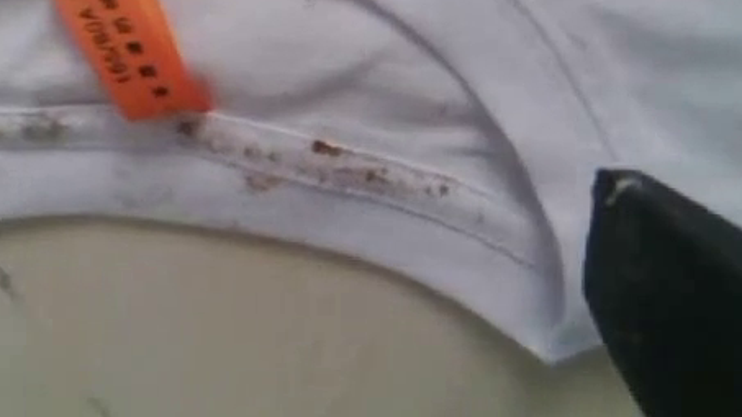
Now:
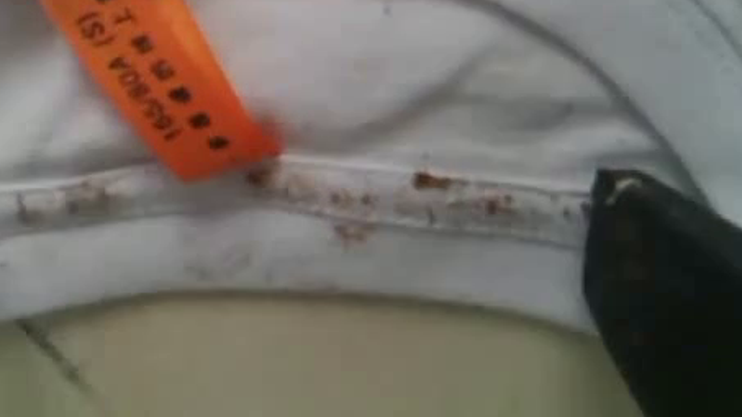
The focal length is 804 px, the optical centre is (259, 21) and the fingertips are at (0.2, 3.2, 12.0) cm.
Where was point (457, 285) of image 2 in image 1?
[337, 236]
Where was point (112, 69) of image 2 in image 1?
[81, 18]
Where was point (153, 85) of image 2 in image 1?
[113, 36]
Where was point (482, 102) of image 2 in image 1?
[375, 93]
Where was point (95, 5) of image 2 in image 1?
out of view
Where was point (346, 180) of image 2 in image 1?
[258, 138]
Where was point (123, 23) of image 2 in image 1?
out of view
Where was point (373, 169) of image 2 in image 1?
[281, 132]
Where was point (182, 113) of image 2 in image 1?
[135, 63]
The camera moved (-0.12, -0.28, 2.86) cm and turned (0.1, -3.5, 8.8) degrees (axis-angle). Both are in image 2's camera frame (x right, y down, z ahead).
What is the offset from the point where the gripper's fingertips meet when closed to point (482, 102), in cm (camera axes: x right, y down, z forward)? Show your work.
Match in image 1: (375, 93)
Lens distortion: small
Corrected for the turn = (375, 93) rotated by (-0.1, 3.5, -8.8) degrees = (435, 73)
Disparity in x = 435 - 482 = -47 px
Pixels from centre = 435 - 259 = 176 px
Depth = (focal length * move right - pixels from centre * move ahead) / disparity = (804 * (-0.12) - 176 * 2.86) / (-47) = (-96.48 - 503.36) / (-47) = -599.84 / (-47) = 12.8 cm
Right of the camera = (x - centre x) * depth / focal length = (482 - 259) * 12.8 / 804 = 3.6 cm
Down from the camera = (y - centre y) * depth / focal length = (102 - 21) * 12.8 / 804 = 1.3 cm
Offset = (right, down, depth) - fingertips = (3.6, 1.3, 12.8) - (0.2, 3.2, 12.0) = (3.4, -1.9, 0.8) cm
Between the fingers? maybe
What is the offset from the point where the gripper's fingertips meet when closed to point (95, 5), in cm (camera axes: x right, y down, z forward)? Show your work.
Match in image 1: out of view, so can't triangulate
Depth ≈ 12.1 cm
Right of the camera = (x - centre x) * depth / focal length = (95 - 259) * 12.1 / 804 = -2.5 cm
Down from the camera = (y - centre y) * depth / focal length = (5 - 21) * 12.1 / 804 = -0.2 cm
Offset = (right, down, depth) - fingertips = (-2.5, -0.2, 12.1) - (0.2, 3.2, 12.0) = (-2.7, -3.4, 0.1) cm
Between the fingers? no
